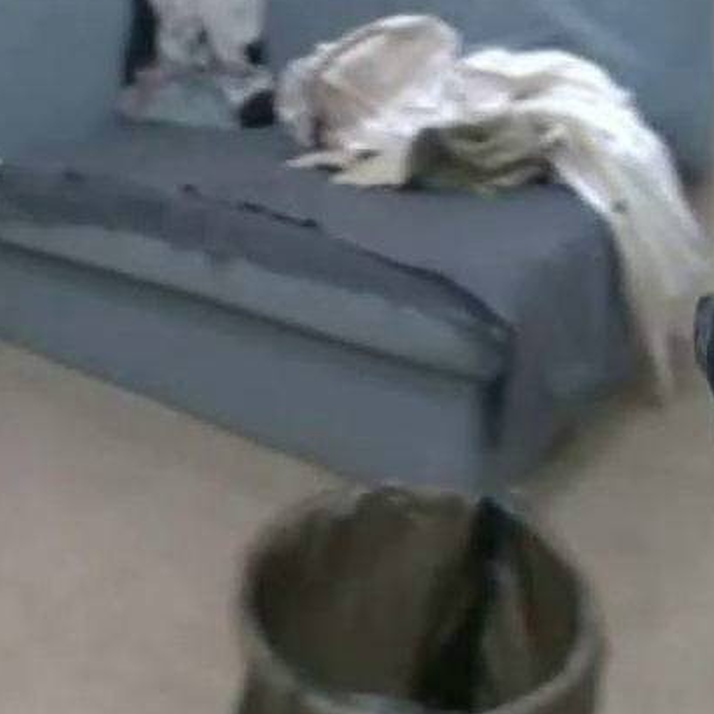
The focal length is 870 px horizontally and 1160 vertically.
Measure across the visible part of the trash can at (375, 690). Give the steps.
True size ~ 21.3 cm
Edges: (243, 677), (596, 712)
Apparent size = sqrt((596 - 243)**2 + (712 - 677)**2) = 355 px
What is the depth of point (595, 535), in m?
1.151
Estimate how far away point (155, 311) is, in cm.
150.7
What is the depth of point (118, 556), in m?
1.159
